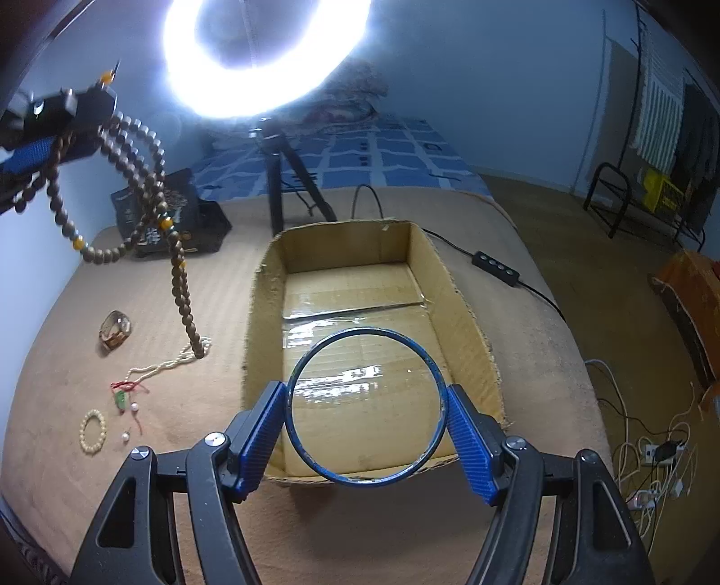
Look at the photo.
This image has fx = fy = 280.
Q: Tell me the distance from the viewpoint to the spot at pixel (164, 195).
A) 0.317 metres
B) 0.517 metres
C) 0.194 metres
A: A
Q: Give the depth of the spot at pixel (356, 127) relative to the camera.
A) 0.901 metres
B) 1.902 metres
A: A
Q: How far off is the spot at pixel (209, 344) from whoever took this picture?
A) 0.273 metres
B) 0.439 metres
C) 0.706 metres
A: A
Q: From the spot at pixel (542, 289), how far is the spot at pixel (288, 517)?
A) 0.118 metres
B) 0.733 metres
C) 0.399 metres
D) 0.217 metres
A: C
